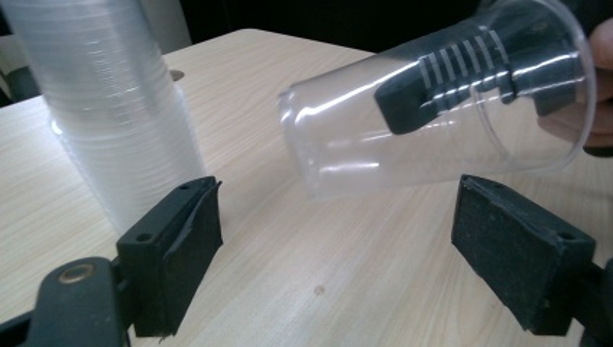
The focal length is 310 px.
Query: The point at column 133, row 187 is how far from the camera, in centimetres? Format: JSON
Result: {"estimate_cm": 18.1}
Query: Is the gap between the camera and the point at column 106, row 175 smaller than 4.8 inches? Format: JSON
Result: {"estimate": false}
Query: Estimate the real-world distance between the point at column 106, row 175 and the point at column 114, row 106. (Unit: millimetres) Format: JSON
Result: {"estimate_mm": 42}
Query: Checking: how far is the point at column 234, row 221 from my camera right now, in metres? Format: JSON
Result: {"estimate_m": 0.235}
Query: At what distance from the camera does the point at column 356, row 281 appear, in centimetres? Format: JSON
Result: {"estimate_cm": 19.6}
